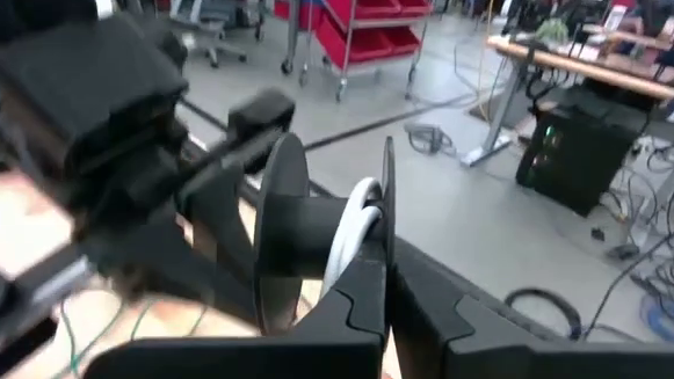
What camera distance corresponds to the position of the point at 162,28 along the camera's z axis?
154mm

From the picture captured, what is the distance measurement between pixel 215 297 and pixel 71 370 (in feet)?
0.842

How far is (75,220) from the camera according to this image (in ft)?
0.534

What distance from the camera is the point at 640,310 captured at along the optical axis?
1.505 metres

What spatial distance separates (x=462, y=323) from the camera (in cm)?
6.1

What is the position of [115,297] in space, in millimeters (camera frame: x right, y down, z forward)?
(-226, 110, 386)

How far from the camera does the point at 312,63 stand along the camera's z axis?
3432mm

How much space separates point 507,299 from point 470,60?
3.724 m

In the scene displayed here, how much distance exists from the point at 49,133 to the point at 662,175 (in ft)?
8.802

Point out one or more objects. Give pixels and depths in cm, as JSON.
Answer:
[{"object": "small round black spool", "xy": [282, 216], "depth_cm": 12.1}, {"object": "hub", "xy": [297, 234], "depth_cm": 11.9}]

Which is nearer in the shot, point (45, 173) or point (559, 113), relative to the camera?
point (45, 173)

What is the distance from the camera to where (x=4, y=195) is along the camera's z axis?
0.491 metres

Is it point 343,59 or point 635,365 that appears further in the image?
point 343,59

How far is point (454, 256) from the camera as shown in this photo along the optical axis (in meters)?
1.663

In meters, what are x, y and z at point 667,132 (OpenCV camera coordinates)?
(1.682, -0.289, 1.827)

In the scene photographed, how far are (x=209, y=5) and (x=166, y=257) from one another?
3699mm

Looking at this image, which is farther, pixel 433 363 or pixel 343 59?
pixel 343 59

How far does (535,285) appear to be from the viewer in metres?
1.566
